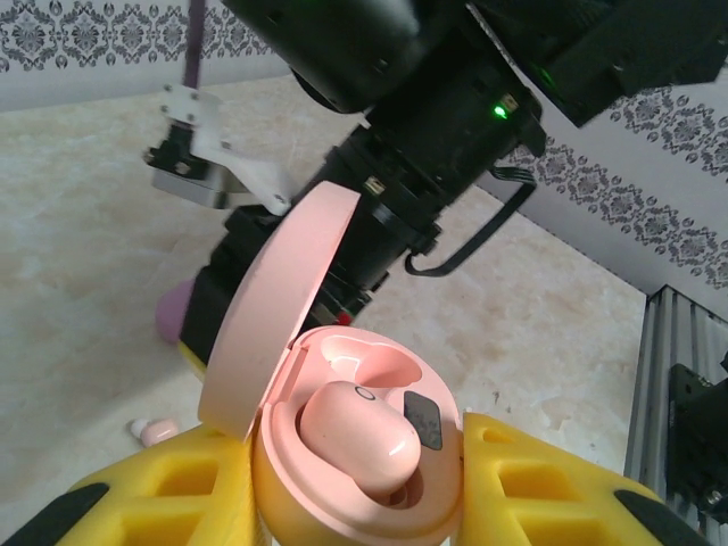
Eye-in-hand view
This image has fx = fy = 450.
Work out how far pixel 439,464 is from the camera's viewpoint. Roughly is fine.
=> 79 millimeters
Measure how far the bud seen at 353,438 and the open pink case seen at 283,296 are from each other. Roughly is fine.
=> 25 millimeters
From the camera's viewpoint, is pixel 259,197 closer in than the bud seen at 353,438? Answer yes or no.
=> No
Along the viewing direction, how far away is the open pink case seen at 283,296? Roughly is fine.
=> 68 millimeters
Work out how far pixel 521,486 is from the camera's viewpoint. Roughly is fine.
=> 71 millimeters
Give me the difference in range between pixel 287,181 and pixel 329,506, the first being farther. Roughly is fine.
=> 154 millimeters
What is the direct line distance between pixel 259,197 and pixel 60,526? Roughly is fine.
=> 160 millimeters
